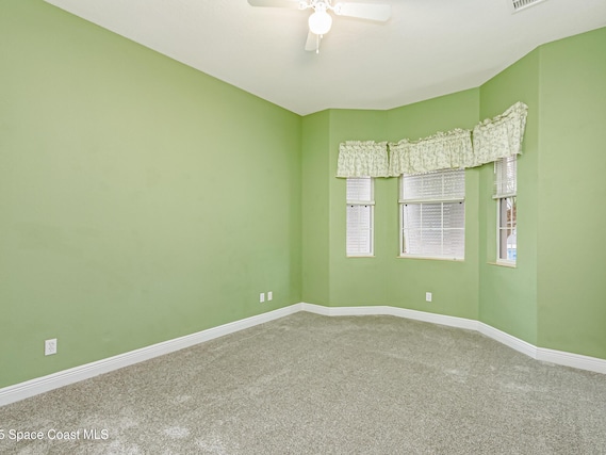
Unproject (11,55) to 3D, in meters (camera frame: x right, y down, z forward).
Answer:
(-2.06, -1.21, 2.32)

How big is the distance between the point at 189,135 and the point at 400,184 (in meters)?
2.88

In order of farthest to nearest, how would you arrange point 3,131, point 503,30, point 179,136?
point 179,136 → point 503,30 → point 3,131

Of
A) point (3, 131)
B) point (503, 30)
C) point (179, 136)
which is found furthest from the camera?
point (179, 136)

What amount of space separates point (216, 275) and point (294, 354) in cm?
126

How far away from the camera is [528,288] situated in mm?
3136

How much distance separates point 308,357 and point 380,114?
3.43m

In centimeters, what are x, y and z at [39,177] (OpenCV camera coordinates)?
(-196, -37, 244)

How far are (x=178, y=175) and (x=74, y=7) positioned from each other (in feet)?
4.95

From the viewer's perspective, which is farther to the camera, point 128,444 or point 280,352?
point 280,352

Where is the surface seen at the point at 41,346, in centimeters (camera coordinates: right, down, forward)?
(-196, 89, 246)

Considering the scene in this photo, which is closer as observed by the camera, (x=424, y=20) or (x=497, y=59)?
(x=424, y=20)

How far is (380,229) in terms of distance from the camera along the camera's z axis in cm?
468

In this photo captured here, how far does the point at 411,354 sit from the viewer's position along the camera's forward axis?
3208 mm

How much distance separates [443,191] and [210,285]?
317 cm

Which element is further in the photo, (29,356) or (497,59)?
(497,59)

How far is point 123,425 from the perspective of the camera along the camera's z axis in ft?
6.73

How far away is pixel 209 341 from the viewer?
3591 mm

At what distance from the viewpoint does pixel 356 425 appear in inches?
80.4

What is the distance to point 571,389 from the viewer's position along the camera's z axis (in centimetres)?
248

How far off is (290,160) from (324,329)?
7.98 ft

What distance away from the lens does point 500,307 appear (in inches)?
140

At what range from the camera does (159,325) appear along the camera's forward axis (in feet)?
10.5
